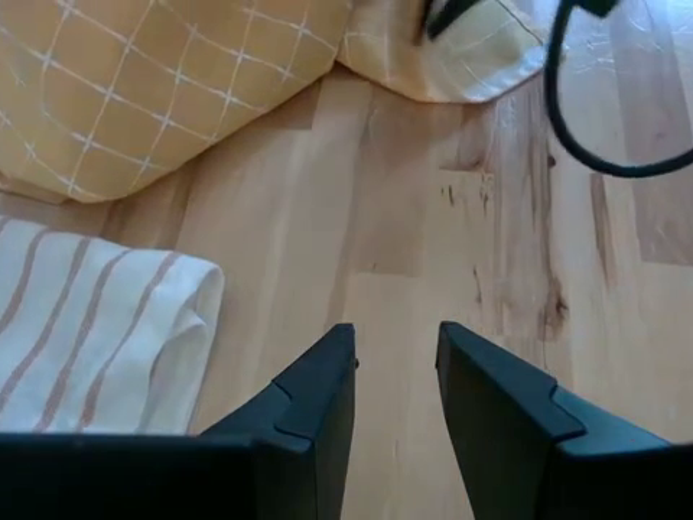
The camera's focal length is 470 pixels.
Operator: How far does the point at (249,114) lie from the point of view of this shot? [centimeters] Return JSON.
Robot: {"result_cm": 33.6}
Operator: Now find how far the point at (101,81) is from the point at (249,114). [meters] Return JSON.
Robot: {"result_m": 0.099}
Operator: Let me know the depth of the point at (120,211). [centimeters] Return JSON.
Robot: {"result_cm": 32.3}
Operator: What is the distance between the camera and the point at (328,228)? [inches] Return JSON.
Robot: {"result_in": 12.0}
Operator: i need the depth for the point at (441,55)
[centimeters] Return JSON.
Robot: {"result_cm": 35.9}
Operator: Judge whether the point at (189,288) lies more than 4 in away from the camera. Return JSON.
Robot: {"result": true}
